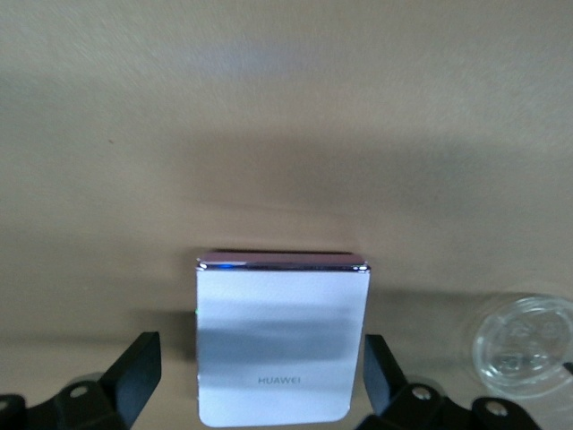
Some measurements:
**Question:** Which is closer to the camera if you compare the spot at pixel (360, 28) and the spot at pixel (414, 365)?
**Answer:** The spot at pixel (360, 28) is closer.

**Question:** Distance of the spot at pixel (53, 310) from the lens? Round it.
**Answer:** Approximately 16cm.

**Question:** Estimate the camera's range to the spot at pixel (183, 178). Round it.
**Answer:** 15cm, roughly.

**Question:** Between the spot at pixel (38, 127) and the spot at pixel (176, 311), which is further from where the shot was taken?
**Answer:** The spot at pixel (176, 311) lies farther out.

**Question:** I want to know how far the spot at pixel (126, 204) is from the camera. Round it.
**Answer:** Close to 15cm.

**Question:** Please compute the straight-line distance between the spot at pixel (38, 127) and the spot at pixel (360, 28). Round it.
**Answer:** They're about 13cm apart.

